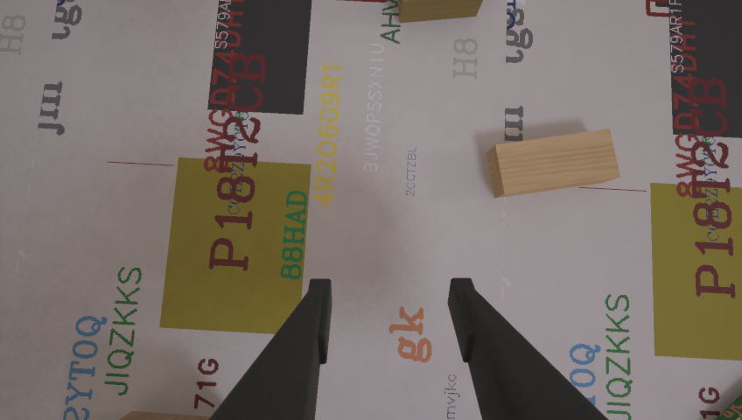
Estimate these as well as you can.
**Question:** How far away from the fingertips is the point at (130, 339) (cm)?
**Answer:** ~13.3 centimeters

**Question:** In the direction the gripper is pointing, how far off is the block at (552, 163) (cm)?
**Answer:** ~5.8 centimeters

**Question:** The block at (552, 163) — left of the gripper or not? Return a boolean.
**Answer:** false

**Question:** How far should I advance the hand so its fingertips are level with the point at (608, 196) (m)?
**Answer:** ~0.061 meters

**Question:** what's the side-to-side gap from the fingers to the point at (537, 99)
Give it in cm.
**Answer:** right 7.9 centimeters

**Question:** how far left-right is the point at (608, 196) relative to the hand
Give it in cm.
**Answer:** right 11.1 centimeters

